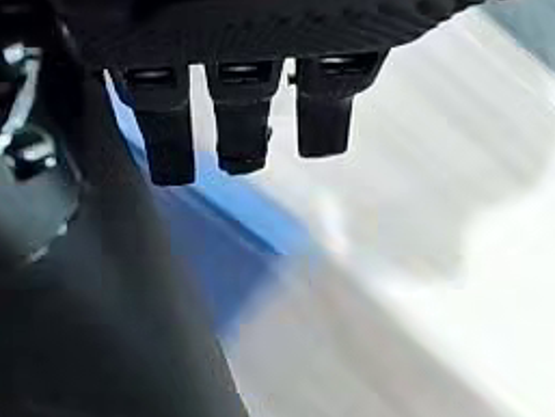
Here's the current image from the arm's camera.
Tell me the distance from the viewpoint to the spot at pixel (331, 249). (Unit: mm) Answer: 248 millimetres.
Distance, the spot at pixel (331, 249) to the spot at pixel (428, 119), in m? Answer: 0.056 metres.
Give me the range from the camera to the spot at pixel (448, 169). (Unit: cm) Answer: 23.3 centimetres.
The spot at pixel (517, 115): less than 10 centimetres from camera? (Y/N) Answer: N.
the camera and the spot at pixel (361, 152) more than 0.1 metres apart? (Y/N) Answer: Y.
